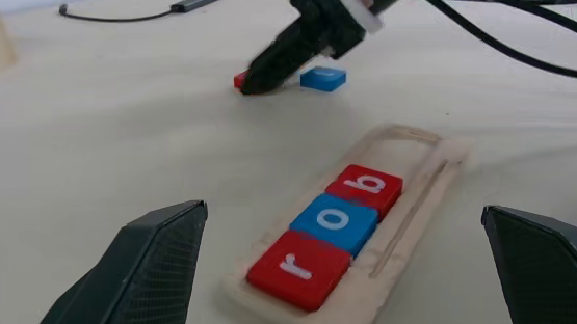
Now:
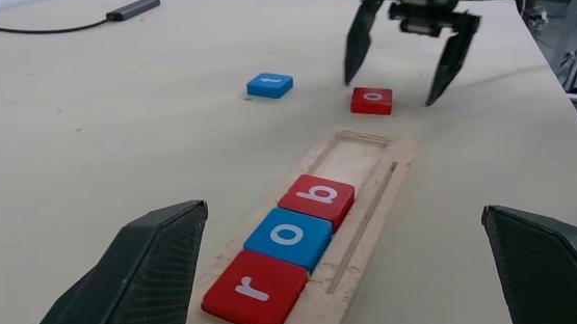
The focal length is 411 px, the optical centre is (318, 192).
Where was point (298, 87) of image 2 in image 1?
[351, 82]
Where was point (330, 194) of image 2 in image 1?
[377, 185]
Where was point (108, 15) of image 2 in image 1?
[172, 6]
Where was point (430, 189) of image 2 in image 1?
[480, 188]
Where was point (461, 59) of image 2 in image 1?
moved
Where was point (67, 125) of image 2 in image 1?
[129, 105]
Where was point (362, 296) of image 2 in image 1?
[403, 286]
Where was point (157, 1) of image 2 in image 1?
out of view
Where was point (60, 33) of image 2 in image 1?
[128, 22]
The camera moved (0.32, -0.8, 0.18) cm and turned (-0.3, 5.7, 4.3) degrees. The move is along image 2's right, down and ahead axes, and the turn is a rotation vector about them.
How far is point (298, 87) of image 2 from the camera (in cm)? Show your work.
In image 1: (351, 82)
Lens distortion: small
Corrected for the turn = (351, 82) rotated by (0.3, -5.7, -4.3) degrees = (302, 79)
Disparity in y = 79 - 87 = -8 px, too small to triangulate
Estimated depth ≈ 37.0 cm
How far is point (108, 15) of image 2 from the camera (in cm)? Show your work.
In image 1: (172, 6)
Lens distortion: small
Corrected for the turn = (172, 6) rotated by (0.3, -5.7, -4.3) degrees = (109, 9)
Disparity in y = 9 - 15 = -6 px, too small to triangulate
Estimated depth ≈ 56.3 cm
